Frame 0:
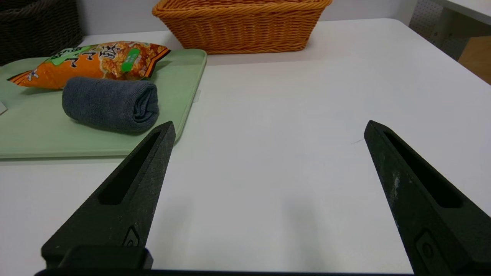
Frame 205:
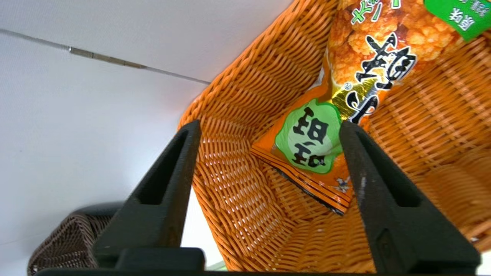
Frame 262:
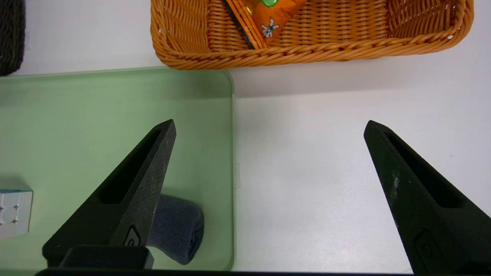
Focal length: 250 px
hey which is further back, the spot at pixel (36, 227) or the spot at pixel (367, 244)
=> The spot at pixel (36, 227) is more distant.
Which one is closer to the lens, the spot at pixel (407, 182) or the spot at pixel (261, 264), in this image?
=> The spot at pixel (407, 182).
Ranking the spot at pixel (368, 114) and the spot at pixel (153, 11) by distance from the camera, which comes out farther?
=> The spot at pixel (368, 114) is further.
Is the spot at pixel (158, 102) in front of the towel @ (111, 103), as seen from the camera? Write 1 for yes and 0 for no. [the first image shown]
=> 0
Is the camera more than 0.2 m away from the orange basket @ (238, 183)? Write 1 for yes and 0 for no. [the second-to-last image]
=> 1
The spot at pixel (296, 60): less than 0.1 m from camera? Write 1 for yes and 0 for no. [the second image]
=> 0
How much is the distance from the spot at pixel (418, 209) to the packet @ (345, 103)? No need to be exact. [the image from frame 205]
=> Looks like 0.11 m.
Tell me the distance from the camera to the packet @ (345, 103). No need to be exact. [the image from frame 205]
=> Looks like 0.17 m.
